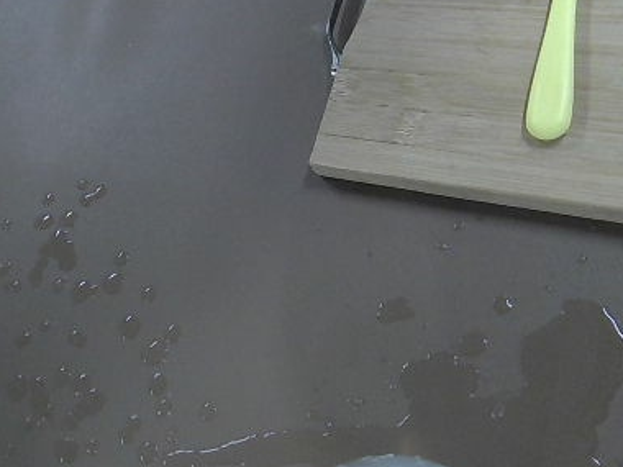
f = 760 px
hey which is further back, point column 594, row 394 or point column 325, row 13 point column 325, row 13
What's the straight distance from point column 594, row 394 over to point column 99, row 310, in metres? 0.287
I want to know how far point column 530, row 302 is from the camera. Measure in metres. 0.393
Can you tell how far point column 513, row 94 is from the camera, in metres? 0.413
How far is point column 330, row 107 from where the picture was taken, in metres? 0.447
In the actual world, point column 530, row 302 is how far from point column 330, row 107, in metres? 0.157
